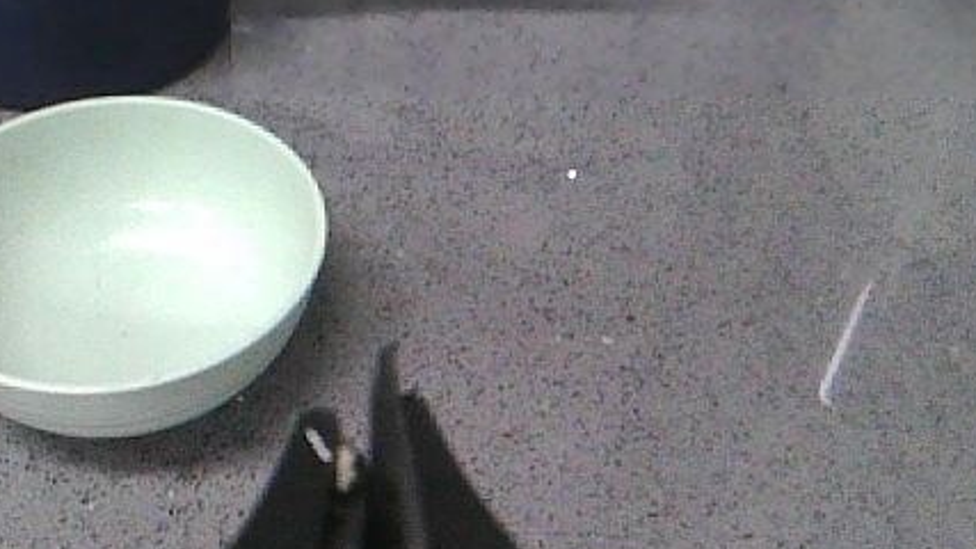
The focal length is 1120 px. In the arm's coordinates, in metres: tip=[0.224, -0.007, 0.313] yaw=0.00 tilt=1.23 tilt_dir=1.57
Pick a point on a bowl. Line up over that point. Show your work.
Bowl: at (104, 266)
Where the gripper would land: below the picture
Gap right in the picture ≈ -0.093 m
Gap up in the picture ≈ 0.229 m
Picture right, in the arm's axes = (cos(yaw), sin(yaw)) = (cos(0.00), sin(0.00)) = (1.000, 0.000)
Picture up, in the arm's axes = (-sin(yaw), cos(yaw)) = (0.000, 1.000)
Move = gap right * picture right + gap up * picture up = -0.093 * (1.000, 0.000) + 0.229 * (0.000, 1.000) = (-0.093, 0.229) m
Goal = tip + move = (0.224, -0.007) + (-0.093, 0.229) = (0.131, 0.222) m
Length of the move = sqrt((-0.093)^2 + 0.229^2) = 0.247 m
Already lined up (within 0.02 m)? 0.247 >= 0.02, so no
